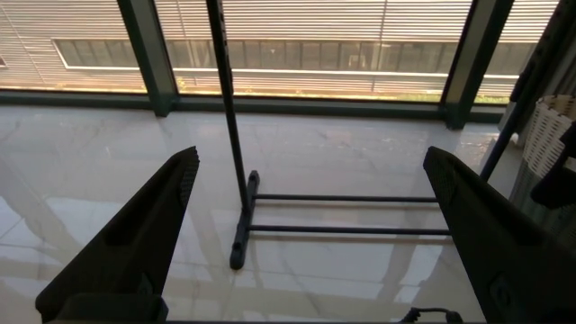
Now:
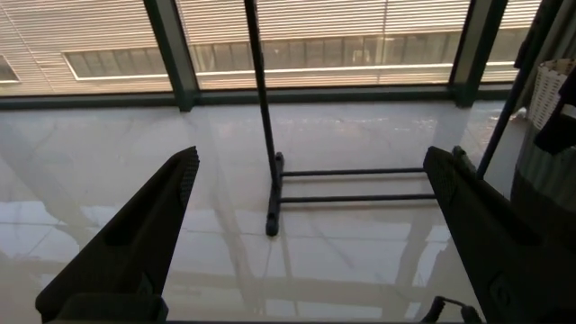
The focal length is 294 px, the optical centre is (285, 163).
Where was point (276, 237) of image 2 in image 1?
[241, 271]
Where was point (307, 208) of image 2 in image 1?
[278, 238]
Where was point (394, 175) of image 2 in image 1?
[376, 203]
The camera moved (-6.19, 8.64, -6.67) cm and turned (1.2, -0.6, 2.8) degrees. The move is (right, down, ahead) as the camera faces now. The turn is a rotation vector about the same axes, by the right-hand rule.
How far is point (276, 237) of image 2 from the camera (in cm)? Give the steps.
In image 1: (241, 271)
Lens distortion: small
Without the rotation = (241, 271) rotated by (-1.2, 0.6, -2.8) degrees = (249, 280)
Disparity in y = 280 − 237 = 43 px
Pixels from centre = 280 − 163 = 117 px
Depth = (focal length × move down − pixels from centre × move ahead) ÷ disparity = (294 × 8.64 − 117 × (-6.67)) ÷ 43 = (2540.16 − (-780.39)) ÷ 43 = 3320.55 ÷ 43 = 77.2 cm
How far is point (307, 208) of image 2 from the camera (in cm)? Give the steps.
In image 1: (278, 238)
Lens distortion: small
Without the rotation = (278, 238) rotated by (-1.2, 0.6, -2.8) degrees = (285, 245)
Disparity in y = 245 − 208 = 37 px
Pixels from centre = 245 − 163 = 82 px
Depth = (focal length × move down − pixels from centre × move ahead) ÷ disparity = (294 × 8.64 − 82 × (-6.67)) ÷ 37 = (2540.16 − (-546.94)) ÷ 37 = 3087.1 ÷ 37 = 83.4 cm
